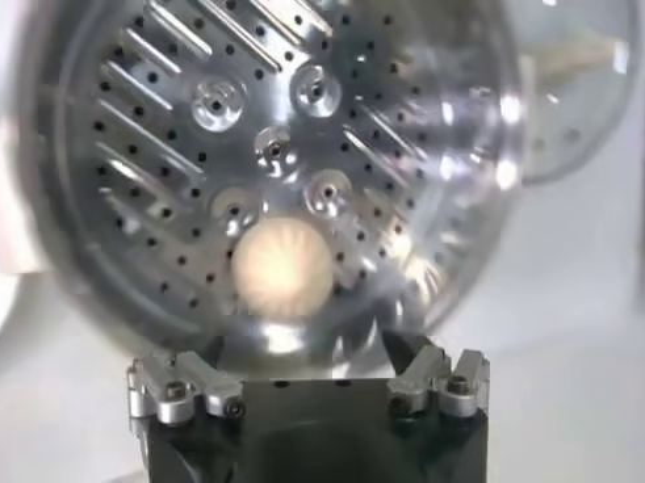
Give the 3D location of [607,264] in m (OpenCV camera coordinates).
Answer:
(0.408, 0.033, 0.645)

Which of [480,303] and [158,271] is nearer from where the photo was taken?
[158,271]

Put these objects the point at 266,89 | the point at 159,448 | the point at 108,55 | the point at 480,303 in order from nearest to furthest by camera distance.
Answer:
1. the point at 159,448
2. the point at 108,55
3. the point at 266,89
4. the point at 480,303

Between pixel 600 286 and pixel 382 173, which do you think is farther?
pixel 600 286

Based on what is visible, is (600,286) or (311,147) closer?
(311,147)

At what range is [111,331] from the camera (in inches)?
9.05

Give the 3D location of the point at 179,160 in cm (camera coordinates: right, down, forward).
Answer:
(-9.8, -5.5, 29.1)

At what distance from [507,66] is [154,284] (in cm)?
27.5

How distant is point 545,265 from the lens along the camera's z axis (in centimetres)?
61.2

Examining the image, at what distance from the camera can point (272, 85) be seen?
30.1 cm

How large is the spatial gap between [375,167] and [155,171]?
164 mm

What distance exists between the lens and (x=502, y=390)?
56.6 cm

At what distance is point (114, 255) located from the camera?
0.290 m

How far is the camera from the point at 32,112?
0.666ft

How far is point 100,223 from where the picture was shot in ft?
0.927

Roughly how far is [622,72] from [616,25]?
0.057 m

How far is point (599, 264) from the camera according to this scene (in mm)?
641

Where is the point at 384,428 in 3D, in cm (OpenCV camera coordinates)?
(2.0, 6.2, 14.4)

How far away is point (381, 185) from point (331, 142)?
0.179 feet

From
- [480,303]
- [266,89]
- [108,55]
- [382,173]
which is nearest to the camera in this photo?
[108,55]

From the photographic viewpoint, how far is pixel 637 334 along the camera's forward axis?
651 mm

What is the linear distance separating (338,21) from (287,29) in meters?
0.038

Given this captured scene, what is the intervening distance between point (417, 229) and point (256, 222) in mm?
135
